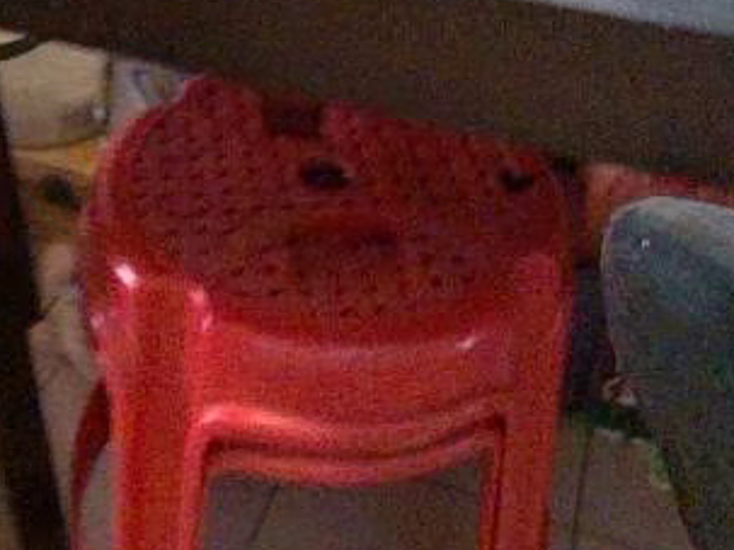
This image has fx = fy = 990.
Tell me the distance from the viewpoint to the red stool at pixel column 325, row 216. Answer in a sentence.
It's about 592 millimeters away.
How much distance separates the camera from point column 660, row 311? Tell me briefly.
About 97 millimeters.
